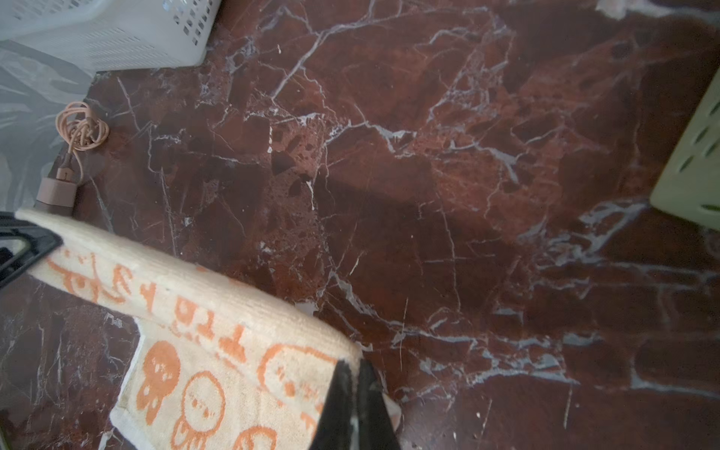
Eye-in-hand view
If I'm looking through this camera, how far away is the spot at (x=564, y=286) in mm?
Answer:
148 mm
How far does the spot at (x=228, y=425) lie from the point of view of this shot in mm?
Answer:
195 mm
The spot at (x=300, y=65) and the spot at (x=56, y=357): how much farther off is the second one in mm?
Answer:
60 mm
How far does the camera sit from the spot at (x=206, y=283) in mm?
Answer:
133 mm
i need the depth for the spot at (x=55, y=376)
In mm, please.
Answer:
314 mm
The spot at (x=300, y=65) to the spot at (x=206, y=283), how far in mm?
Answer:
224 mm
